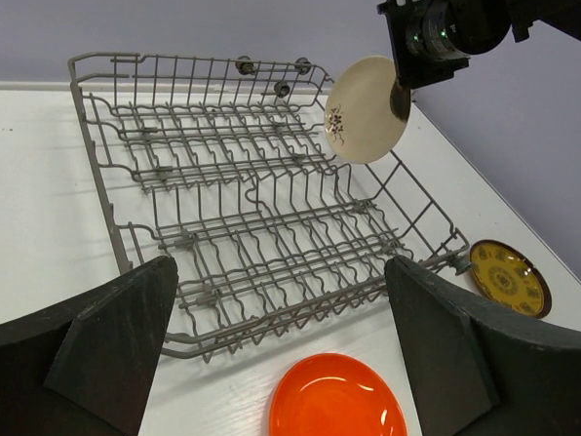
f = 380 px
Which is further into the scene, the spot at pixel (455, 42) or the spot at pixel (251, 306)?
spot at pixel (251, 306)
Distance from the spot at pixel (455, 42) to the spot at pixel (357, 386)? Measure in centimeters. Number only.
35.8
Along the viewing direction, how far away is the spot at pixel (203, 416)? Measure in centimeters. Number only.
36.3
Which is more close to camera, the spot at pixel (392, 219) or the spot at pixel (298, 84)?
spot at pixel (392, 219)
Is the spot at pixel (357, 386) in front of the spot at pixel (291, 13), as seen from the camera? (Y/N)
Y
